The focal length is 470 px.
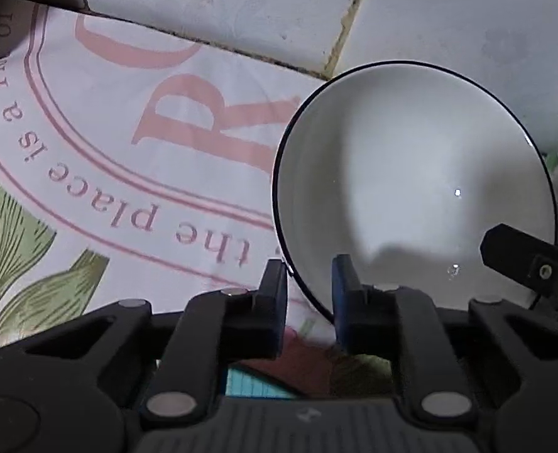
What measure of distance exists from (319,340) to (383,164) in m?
0.083

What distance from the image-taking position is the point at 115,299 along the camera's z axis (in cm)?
19.9

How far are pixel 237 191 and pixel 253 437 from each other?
0.168 metres

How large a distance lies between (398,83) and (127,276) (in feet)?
0.467

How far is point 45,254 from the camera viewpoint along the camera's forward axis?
200mm

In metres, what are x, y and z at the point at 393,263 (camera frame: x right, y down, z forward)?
(0.044, 0.015, 0.177)

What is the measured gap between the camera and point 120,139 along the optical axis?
218 mm

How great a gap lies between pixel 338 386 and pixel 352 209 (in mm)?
83

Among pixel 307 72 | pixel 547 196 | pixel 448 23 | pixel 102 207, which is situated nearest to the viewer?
pixel 547 196

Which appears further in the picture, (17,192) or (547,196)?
(17,192)

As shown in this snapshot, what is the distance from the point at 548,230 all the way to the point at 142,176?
0.590 ft

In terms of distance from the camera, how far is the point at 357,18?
7.85 inches

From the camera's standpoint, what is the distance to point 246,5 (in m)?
0.210

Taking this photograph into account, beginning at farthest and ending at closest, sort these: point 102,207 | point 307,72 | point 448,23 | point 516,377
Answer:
point 307,72 > point 102,207 > point 448,23 > point 516,377

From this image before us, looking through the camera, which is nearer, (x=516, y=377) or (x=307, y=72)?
(x=516, y=377)

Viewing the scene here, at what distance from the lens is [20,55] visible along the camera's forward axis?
0.219 meters

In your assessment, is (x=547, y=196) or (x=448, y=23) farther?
(x=448, y=23)

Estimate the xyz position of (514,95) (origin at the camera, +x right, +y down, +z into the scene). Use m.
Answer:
(0.122, -0.065, 0.214)

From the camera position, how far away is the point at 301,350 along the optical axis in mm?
203

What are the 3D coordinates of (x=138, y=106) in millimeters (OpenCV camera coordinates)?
(-71, -59, 223)

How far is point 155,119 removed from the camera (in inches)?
8.79

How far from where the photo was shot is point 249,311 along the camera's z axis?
108 millimetres

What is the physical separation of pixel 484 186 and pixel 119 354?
6.18 inches
